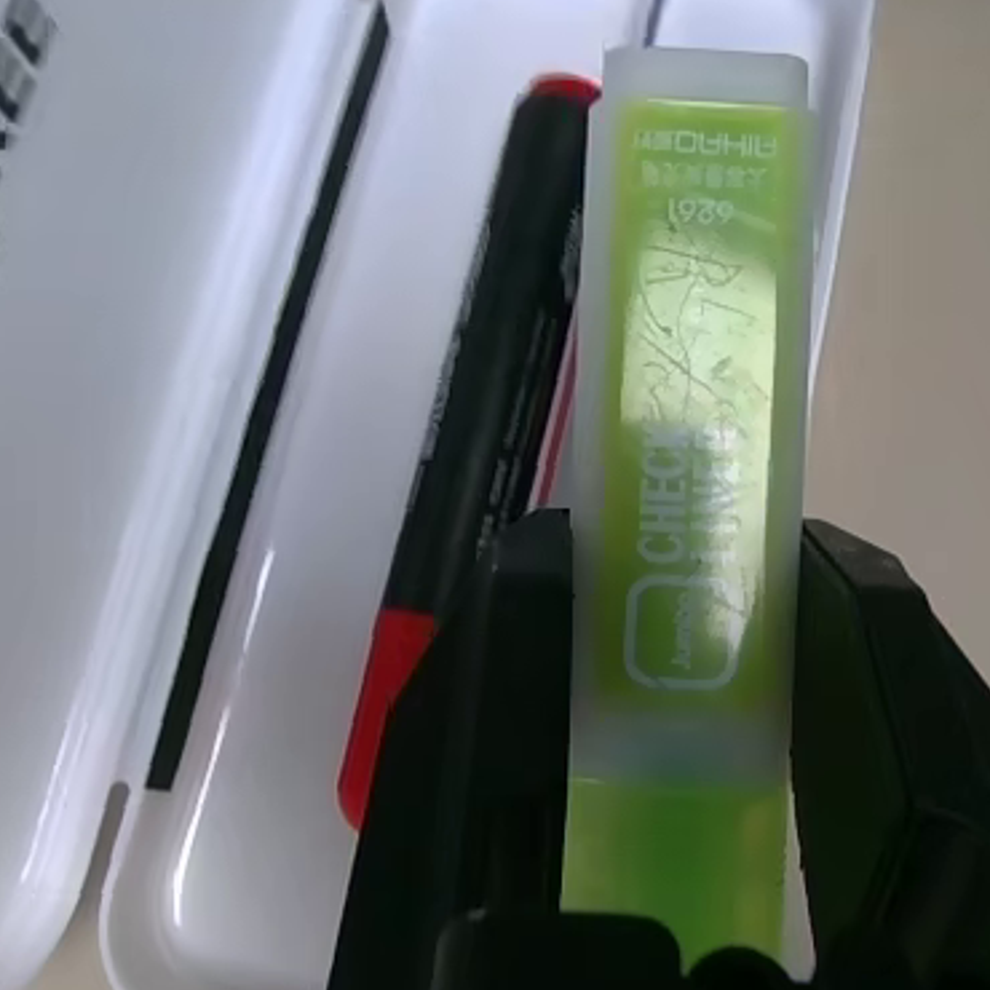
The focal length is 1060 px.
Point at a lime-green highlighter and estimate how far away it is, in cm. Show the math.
Pixel: (697, 252)
Endpoints: (573, 500), (798, 509)
Size in pixels = √((798 - 573)² + (509 - 500)²) = 225 px
True size ≈ 2.4 cm
Depth = focal length × true size / size in pixels = 1060 × 2.4 / 225 = 11.3 cm
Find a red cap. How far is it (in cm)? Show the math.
Pixel: (400, 630)
Endpoints: (340, 799), (410, 612)
Size in pixels = √((410 - 340)² + (799 - 612)²) = 200 px
True size ≈ 3.0 cm
Depth = focal length × true size / size in pixels = 1060 × 3.0 / 200 = 15.9 cm
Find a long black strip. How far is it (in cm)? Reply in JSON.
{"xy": [220, 560], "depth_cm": 17.0}
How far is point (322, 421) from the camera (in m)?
0.178
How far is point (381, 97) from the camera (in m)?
0.192
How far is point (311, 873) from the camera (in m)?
0.158
